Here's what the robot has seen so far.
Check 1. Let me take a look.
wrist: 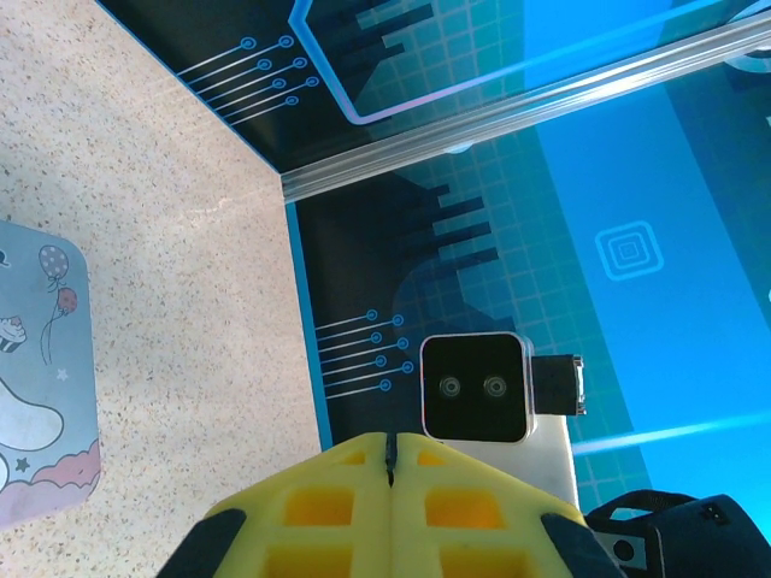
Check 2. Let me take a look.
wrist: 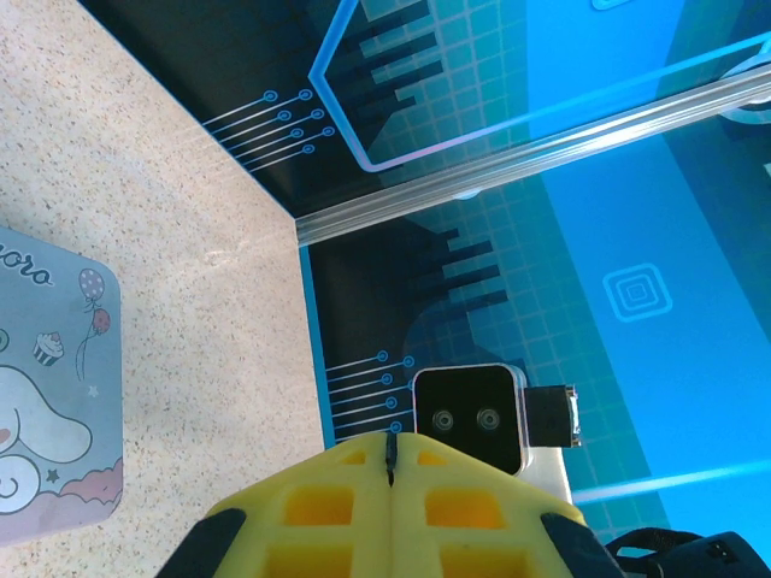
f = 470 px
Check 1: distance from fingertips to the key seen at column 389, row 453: 0.5 inches.
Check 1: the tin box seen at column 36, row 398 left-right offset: 6.1 inches to the left.
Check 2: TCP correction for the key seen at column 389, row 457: 0.0 inches to the left and 0.4 inches up.
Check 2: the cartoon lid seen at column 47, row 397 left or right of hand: Left.
